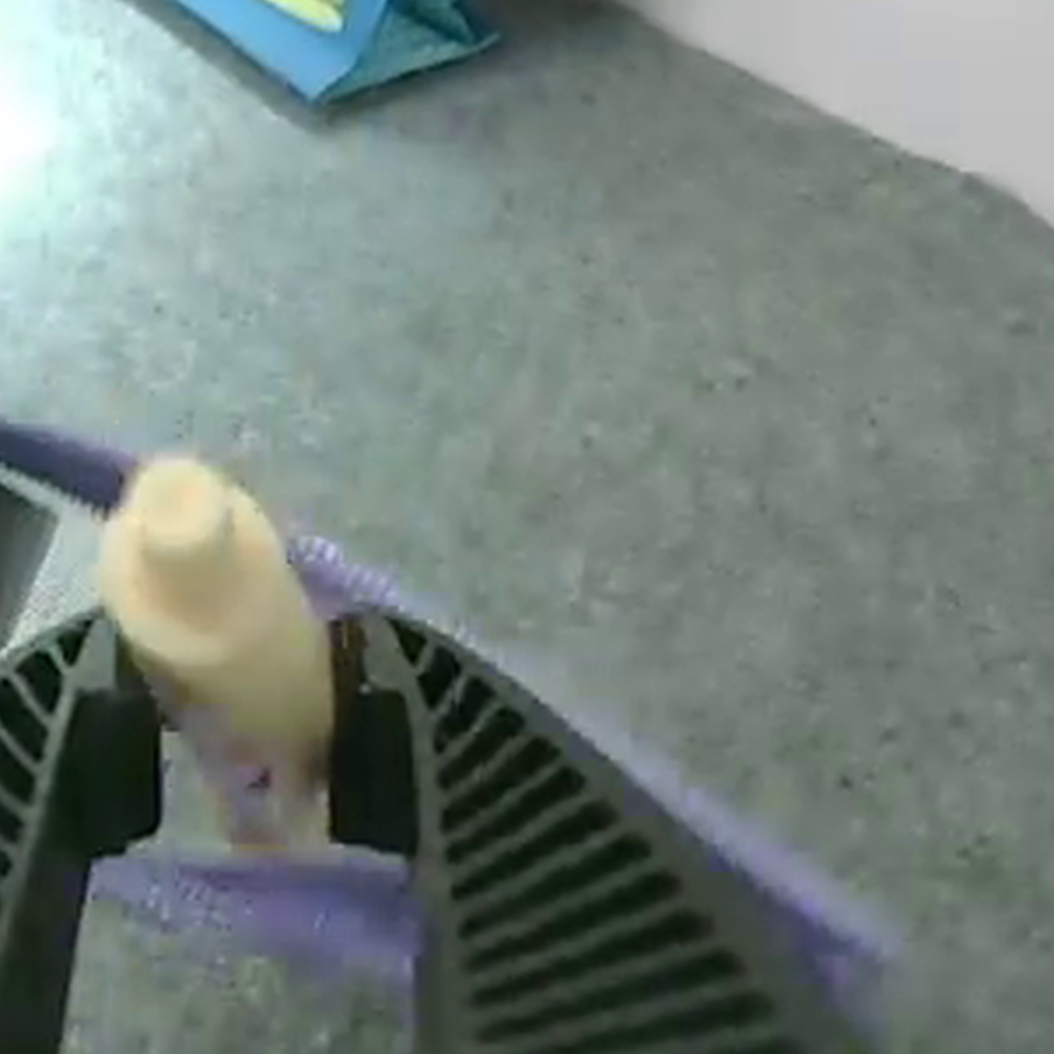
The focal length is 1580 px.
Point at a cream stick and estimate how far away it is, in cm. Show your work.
Location: (215, 604)
Edge pixels: (154, 696), (313, 609)
Span in the image = √((313 − 154)² + (696 − 609)²) = 181 px
Actual span ≈ 1.4 cm
Depth = focal length × actual span / span in the image = 1580 × 1.4 / 181 = 12.2 cm
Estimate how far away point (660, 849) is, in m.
0.096
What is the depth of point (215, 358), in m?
0.454
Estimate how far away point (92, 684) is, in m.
0.118
